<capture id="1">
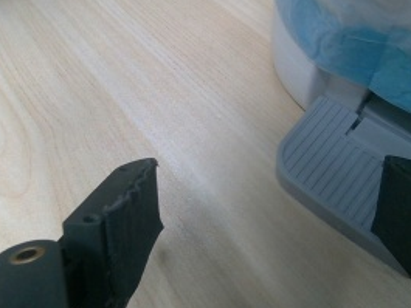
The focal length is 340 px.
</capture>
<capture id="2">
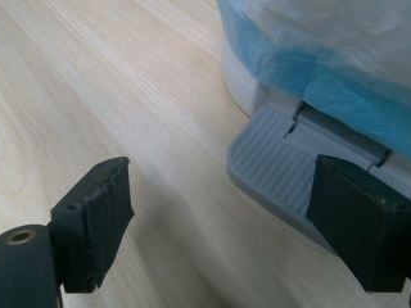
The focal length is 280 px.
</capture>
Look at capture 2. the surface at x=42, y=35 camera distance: 7.0 in
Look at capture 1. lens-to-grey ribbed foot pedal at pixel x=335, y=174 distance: 4.4 in
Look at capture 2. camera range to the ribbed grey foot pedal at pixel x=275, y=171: 4.6 in
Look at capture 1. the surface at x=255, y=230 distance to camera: 4.5 in
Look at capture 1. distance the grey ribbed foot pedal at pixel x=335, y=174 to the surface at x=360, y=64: 1.5 in
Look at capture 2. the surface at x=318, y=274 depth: 4.2 in
